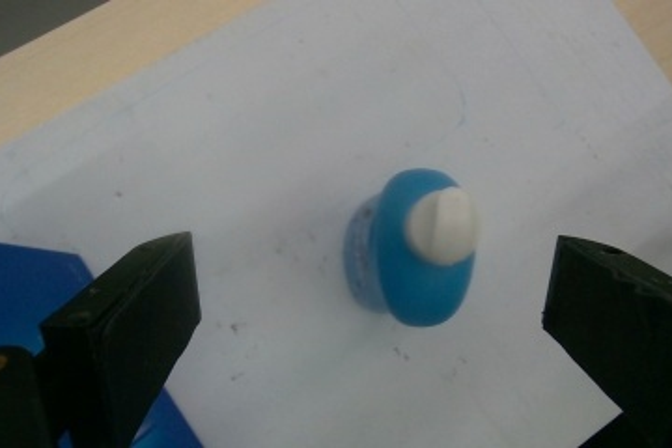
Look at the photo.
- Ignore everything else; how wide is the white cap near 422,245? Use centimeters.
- 2.9 cm.
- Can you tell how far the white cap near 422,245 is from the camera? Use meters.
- 0.177 m.
